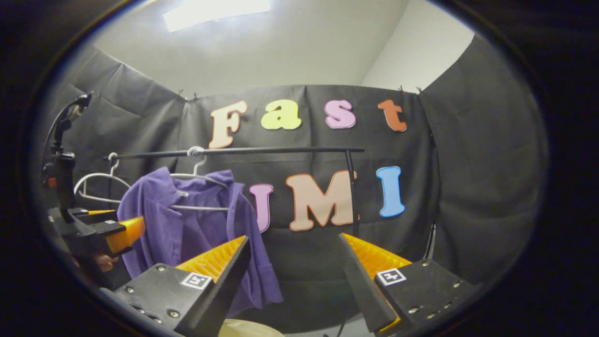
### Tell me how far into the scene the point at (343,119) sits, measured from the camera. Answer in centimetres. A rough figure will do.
approx. 91 centimetres

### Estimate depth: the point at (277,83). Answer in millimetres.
approx. 2170 millimetres

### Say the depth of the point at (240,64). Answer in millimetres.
approx. 1614 millimetres

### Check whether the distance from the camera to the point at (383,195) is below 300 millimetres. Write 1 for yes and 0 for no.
0

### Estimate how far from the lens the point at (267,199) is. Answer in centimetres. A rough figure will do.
approx. 76 centimetres

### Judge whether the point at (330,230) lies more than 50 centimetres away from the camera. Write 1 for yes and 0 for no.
1

